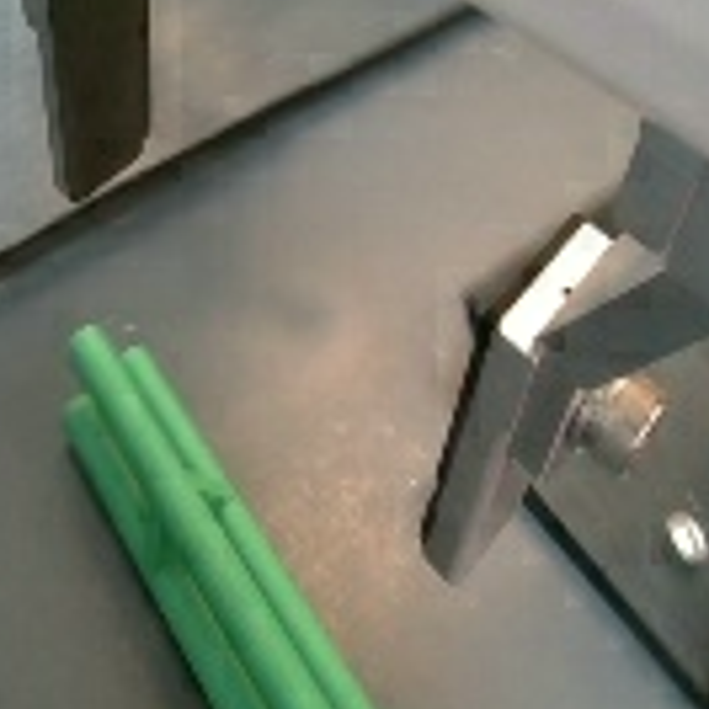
| depth of pixel 653,589 | 0.246 meters |
| pixel 210,706 vs pixel 589,466 farther | pixel 589,466 |
| real distance pixel 93,285 to pixel 589,466 | 0.170 meters |
